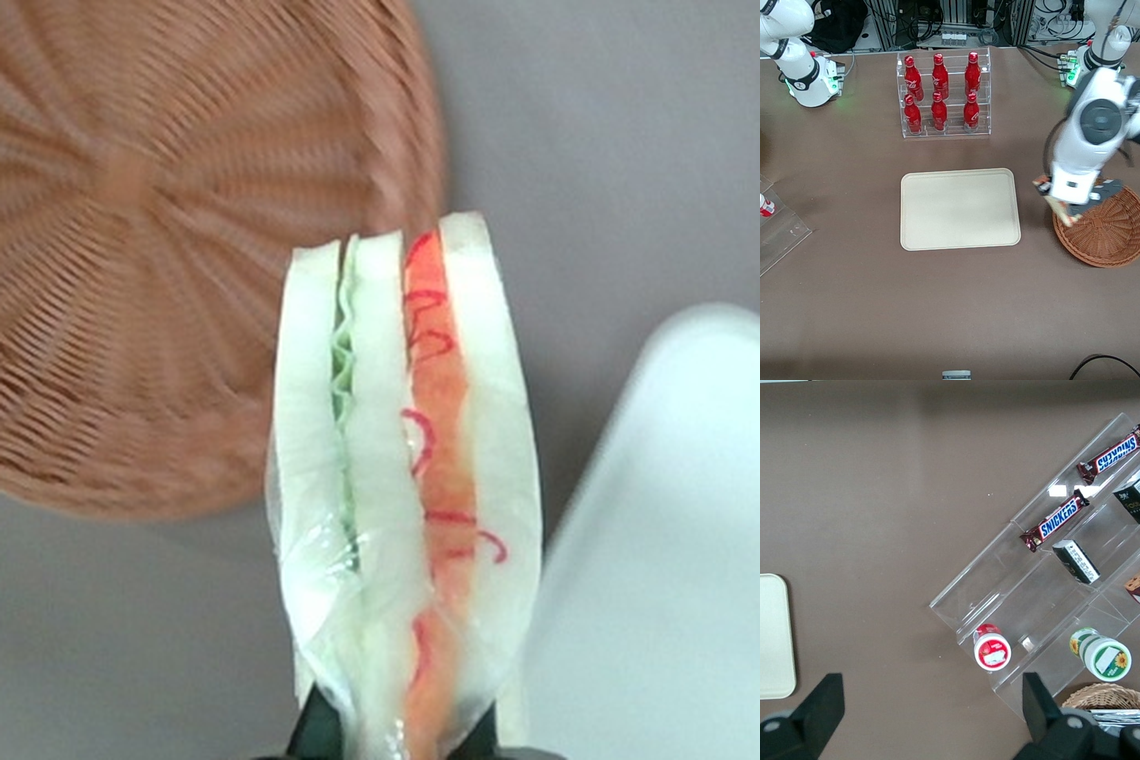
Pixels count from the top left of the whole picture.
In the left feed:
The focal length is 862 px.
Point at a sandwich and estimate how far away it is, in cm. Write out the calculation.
Pixel: (401, 466)
Edge pixels: (285, 599), (539, 572)
Apparent size = √((539 - 285)² + (599 - 572)²) = 255 px
Actual size ≈ 4.3 cm
Depth = focal length · actual size / apparent size = 862 · 4.3 / 255 = 14.5 cm
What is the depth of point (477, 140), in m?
0.38
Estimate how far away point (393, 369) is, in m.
0.17
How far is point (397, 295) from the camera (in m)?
0.18
